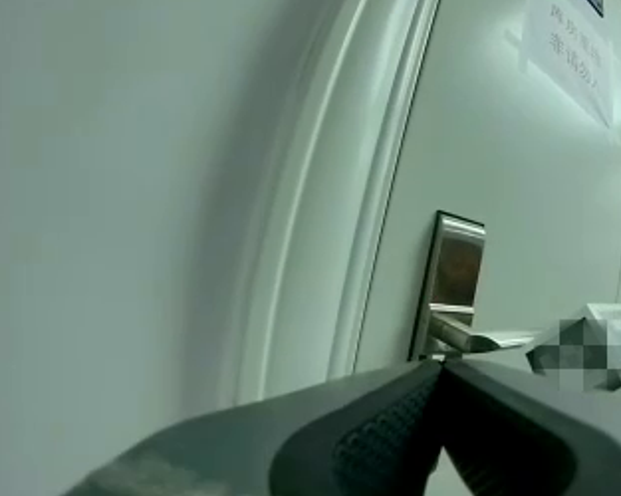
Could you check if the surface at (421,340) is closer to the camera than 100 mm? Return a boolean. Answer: false
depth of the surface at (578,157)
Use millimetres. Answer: 337 mm
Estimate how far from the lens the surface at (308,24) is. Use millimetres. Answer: 240 mm
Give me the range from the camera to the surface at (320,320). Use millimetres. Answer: 267 mm
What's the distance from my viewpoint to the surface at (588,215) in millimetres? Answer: 355 mm
